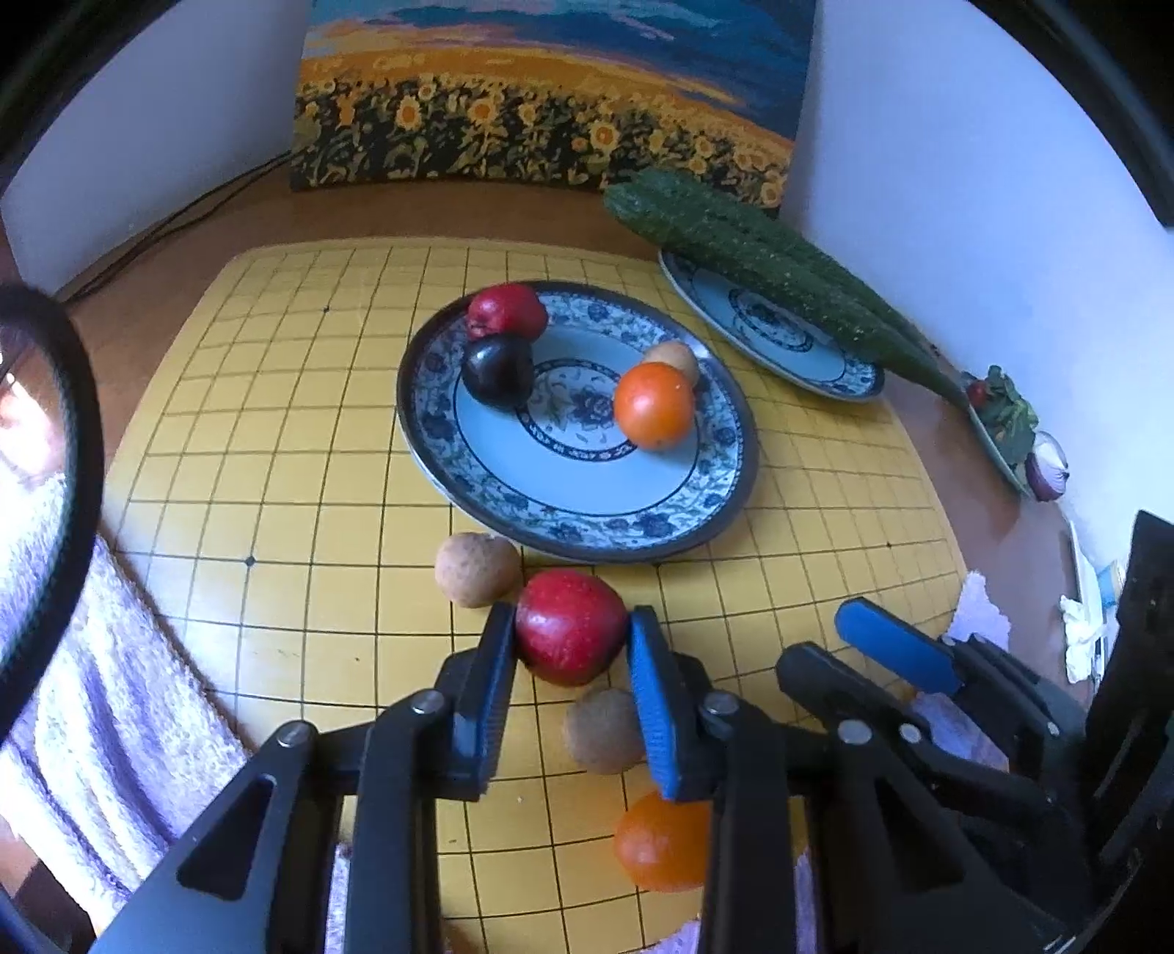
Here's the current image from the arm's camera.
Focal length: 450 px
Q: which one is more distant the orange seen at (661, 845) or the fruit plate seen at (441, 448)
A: The fruit plate.
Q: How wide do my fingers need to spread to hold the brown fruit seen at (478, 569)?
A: 25 mm.
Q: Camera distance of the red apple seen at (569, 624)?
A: 106 mm.
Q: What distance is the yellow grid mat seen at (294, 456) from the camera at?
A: 146 mm.
